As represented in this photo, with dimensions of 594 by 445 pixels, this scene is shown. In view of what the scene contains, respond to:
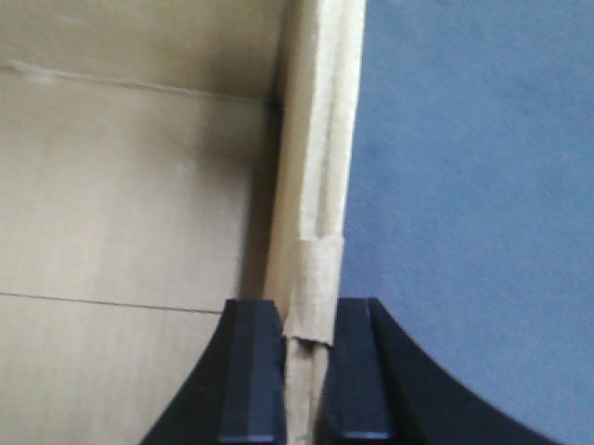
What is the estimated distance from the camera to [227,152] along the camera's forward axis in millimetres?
315

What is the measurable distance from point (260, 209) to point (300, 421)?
217 mm

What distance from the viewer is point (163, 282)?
29.0cm

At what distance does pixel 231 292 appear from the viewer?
29.1cm

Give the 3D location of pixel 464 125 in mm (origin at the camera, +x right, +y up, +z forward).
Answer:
(128, 62, 350)

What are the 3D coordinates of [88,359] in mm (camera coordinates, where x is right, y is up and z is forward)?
(-122, -90, 274)

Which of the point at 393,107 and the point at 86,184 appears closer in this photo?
the point at 86,184

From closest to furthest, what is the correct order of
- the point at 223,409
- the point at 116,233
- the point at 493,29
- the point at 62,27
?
the point at 223,409
the point at 62,27
the point at 116,233
the point at 493,29

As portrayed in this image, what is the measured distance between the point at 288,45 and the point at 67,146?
0.169 metres

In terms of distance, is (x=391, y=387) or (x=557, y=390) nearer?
(x=391, y=387)

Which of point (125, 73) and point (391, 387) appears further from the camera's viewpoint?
point (125, 73)

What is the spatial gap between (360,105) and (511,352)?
0.206m

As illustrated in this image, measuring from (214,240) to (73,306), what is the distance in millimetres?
93

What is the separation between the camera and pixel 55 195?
0.299m

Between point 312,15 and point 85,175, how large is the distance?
230 millimetres

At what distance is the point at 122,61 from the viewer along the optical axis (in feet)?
0.967

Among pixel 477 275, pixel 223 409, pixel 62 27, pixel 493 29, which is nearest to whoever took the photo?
pixel 223 409

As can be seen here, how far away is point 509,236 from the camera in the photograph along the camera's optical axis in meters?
0.337

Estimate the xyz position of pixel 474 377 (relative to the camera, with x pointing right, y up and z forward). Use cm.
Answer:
(12.2, -11.6, 31.5)

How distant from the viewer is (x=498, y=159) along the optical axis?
1.139ft

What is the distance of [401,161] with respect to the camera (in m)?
0.341

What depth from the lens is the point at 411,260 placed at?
0.328 meters

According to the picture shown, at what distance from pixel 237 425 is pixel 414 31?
35.2cm
